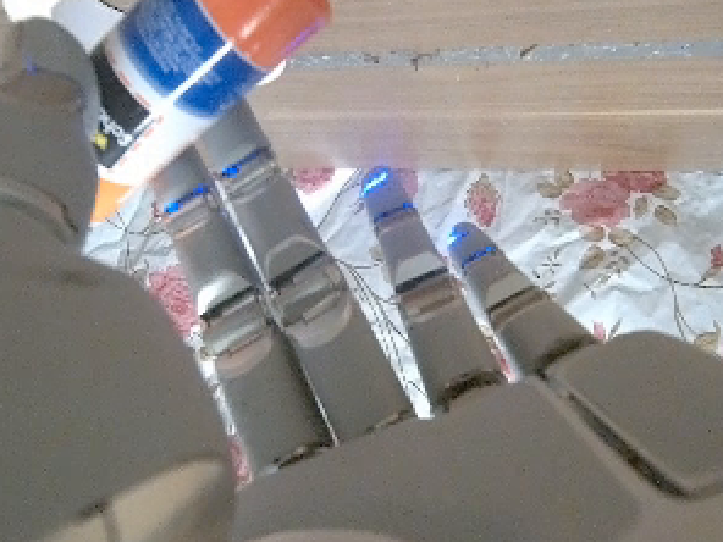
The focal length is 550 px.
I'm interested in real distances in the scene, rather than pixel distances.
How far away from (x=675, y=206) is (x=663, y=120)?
153 millimetres

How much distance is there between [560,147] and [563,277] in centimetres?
11.5

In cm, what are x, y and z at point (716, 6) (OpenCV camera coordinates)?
(15.4, -10.5, 23.6)

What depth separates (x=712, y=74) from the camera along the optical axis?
30.2 cm

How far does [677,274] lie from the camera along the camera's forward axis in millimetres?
484

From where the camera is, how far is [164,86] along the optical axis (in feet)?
0.375

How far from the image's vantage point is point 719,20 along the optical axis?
9.75 inches

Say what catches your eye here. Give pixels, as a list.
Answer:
- blue-labelled glue stick (201, 32)

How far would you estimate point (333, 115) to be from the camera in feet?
1.337

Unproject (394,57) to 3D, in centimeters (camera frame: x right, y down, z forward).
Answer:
(1.9, -10.8, 30.3)

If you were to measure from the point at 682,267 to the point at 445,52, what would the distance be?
0.327 m

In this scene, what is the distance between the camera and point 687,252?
0.488 m

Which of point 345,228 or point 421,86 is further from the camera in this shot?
point 345,228

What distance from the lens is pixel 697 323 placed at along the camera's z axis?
0.472 m

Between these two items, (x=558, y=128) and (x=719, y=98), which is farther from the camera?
(x=558, y=128)

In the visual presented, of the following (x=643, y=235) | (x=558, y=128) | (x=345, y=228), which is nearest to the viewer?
(x=558, y=128)

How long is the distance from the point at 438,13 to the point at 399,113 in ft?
0.450

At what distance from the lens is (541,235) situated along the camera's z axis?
1.715 ft
